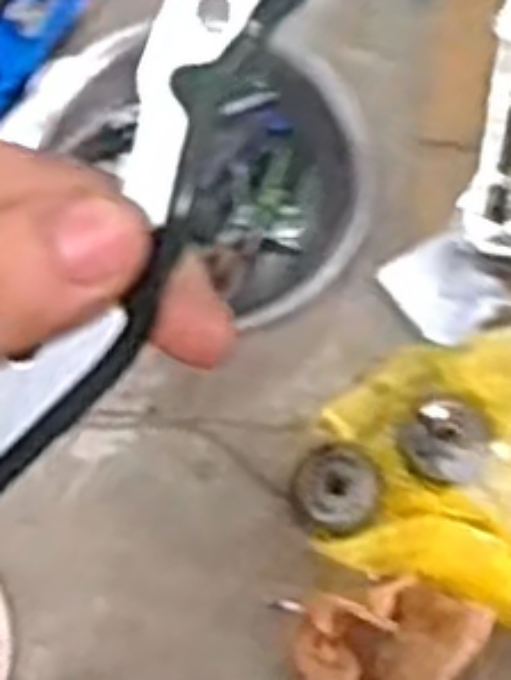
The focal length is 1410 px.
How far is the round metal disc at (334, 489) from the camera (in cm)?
152.3
